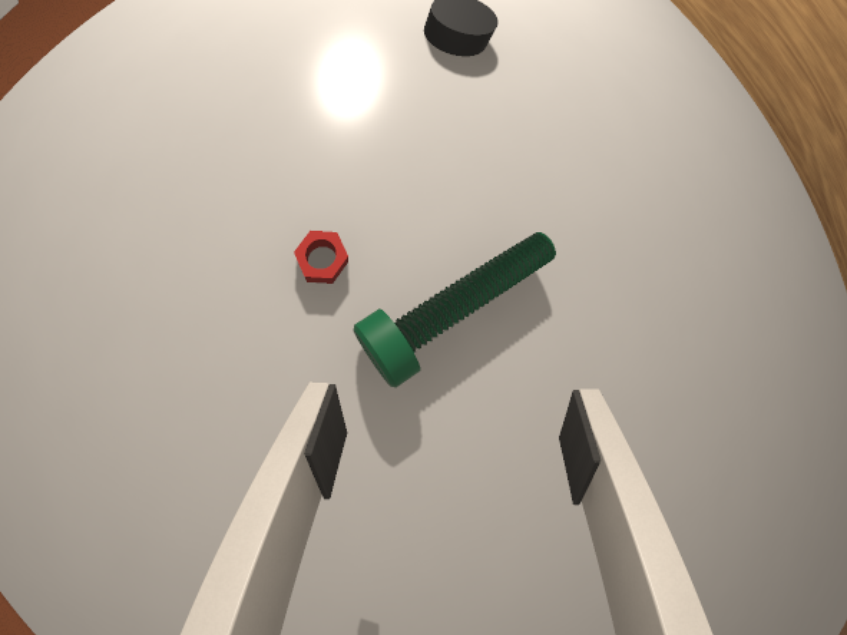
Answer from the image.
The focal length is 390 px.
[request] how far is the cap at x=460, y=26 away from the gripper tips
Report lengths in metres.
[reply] around 0.266 m
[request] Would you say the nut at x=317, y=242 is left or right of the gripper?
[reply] left
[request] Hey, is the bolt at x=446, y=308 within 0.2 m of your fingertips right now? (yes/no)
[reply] yes
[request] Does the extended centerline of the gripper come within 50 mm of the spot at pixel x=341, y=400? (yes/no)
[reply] no
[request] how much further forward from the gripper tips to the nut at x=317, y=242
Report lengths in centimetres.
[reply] around 10.5 cm
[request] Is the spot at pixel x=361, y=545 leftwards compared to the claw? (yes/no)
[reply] yes
